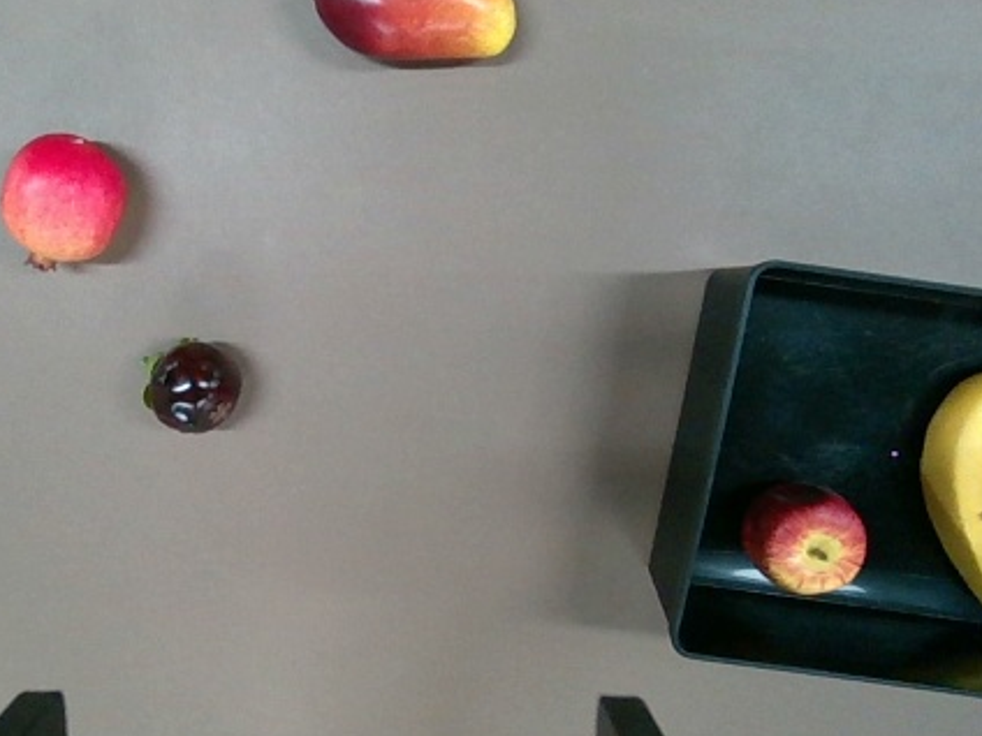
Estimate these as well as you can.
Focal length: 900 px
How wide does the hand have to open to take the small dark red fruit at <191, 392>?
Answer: Best guess: 0.058m.
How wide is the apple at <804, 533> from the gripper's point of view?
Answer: Something like 0.074m.
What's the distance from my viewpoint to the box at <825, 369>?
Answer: 0.604m.
